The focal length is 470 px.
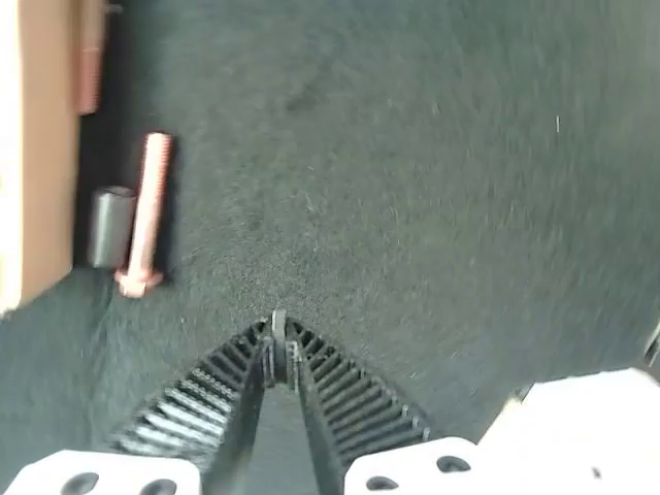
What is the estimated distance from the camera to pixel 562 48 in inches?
7.16

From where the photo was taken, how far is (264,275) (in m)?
0.225

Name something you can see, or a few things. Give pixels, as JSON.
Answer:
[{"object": "box", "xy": [36, 154]}]

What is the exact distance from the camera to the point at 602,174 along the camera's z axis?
20.0 cm

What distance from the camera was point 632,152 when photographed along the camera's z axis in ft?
0.643

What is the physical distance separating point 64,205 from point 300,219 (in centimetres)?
10.3

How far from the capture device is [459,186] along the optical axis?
0.205 m

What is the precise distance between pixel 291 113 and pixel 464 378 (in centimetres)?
16.0

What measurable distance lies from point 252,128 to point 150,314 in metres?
0.108

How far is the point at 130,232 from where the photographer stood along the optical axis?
0.210 metres

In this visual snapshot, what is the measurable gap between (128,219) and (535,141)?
0.176 meters

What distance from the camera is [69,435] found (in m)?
0.266

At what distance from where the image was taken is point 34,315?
24.0 cm

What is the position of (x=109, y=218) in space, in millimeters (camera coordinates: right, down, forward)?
(-90, -9, 202)

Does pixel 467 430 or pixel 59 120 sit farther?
pixel 467 430

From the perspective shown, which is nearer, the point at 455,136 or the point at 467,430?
the point at 455,136

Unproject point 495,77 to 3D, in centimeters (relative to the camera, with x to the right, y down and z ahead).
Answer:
(7.0, -6.4, 18.7)
